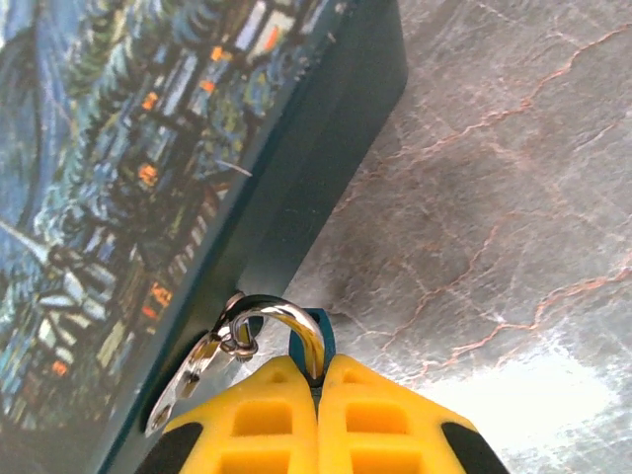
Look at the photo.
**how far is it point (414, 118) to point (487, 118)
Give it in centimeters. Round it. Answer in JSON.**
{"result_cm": 2}

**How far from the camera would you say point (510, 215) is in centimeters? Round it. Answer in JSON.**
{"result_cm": 11}

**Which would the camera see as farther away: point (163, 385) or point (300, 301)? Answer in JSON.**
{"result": "point (300, 301)"}

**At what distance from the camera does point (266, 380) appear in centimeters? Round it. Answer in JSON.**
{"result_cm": 8}

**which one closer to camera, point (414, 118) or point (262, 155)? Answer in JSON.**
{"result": "point (262, 155)"}

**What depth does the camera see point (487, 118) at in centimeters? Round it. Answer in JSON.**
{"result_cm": 11}

